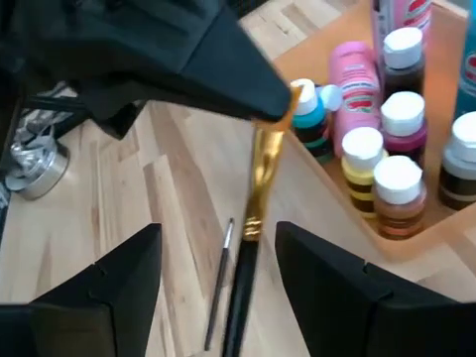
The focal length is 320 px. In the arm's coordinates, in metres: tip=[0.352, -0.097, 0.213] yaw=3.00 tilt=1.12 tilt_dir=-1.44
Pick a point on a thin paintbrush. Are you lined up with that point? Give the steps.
Thin paintbrush: at (268, 134)
Going straight down, the gripper lands at: (238, 246)
Offset right in the image ≈ 0.023 m
Offset up in the image ≈ 0.027 m
Image right, in the arm's axes = (cos(yaw), sin(yaw)) = (cos(3.00), sin(3.00)) = (-0.990, 0.141)
Image up, in the arm's axes = (-sin(yaw), cos(yaw)) = (-0.141, -0.990)
Move = offset right * image right + offset up * image up = 0.023 * (-0.990, 0.141) + 0.027 * (-0.141, -0.990) = (-0.027, -0.023) m
Target = tip + move = (0.352, -0.097) + (-0.027, -0.023) = (0.325, -0.120) m
Distance to move = sqrt((-0.027)^2 + (-0.023)^2) = 0.035 m
Lined up (within 0.02 m)? 0.035 >= 0.02, so no
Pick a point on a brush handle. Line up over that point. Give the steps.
Brush handle: at (248, 252)
Going straight down, the gripper lands at: (238, 246)
Offset right in the image ≈ 0.003 m
Offset up in the image ≈ -0.002 m
Image right, in the arm's axes = (cos(yaw), sin(yaw)) = (cos(3.00), sin(3.00)) = (-0.990, 0.141)
Image up, in the arm's axes = (-sin(yaw), cos(yaw)) = (-0.141, -0.990)
Move = offset right * image right + offset up * image up = 0.003 * (-0.990, 0.141) + (-0.002) * (-0.141, -0.990) = (-0.003, 0.002) m
Target = tip + move = (0.352, -0.097) + (-0.003, 0.002) = (0.349, -0.095) m
Distance to move = sqrt((-0.003)^2 + 0.002^2) = 0.004 m
Lined up before the move (within 0.02 m)? 0.004 < 0.02, so yes
